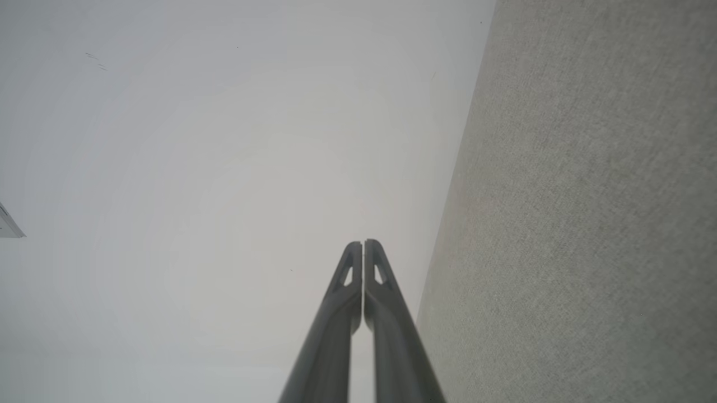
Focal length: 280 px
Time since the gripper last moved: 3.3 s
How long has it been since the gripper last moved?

3.3 seconds

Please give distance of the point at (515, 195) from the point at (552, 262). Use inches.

2.6 inches

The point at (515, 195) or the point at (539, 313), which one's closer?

the point at (539, 313)

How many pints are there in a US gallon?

8 pints

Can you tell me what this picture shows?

It shows a dark gripper with two narrow fingers in front of a plain white surface and a grey speckled one.

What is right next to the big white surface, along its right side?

A grey textured surface is next to it.

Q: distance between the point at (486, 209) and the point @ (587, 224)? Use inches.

4.9 inches

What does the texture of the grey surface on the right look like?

It has a fine, speckled texture.

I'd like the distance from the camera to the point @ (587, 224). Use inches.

6.1 inches

